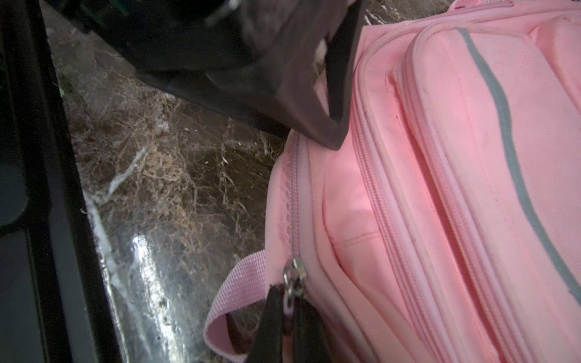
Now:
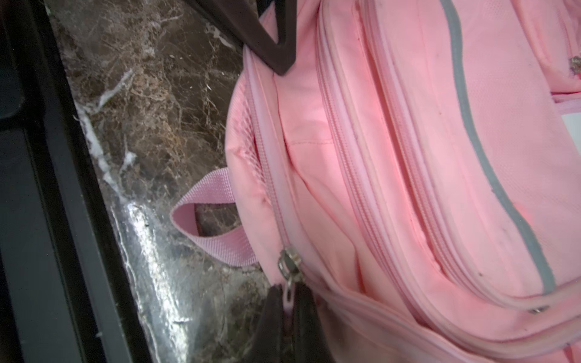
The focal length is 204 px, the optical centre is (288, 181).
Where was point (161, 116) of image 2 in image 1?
[175, 199]
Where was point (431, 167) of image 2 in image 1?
[506, 291]
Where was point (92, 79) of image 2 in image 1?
[103, 162]
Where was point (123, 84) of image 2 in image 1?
[134, 166]
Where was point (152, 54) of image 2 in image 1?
[166, 129]
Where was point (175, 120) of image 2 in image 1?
[189, 203]
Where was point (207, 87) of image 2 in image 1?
[223, 161]
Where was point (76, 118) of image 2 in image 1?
[84, 211]
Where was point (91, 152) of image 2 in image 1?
[98, 250]
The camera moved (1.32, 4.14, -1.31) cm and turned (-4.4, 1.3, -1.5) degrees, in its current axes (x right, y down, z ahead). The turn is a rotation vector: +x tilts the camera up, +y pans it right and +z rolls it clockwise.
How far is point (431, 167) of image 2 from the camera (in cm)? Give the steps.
Match in image 1: (506, 291)
Lens distortion: small, but non-square pixels can throw off triangulation
Estimated depth ~ 9.5 cm
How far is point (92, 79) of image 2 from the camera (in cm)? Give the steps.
Match in image 1: (103, 162)
Lens distortion: small, but non-square pixels can throw off triangulation
Estimated depth ~ 13.9 cm
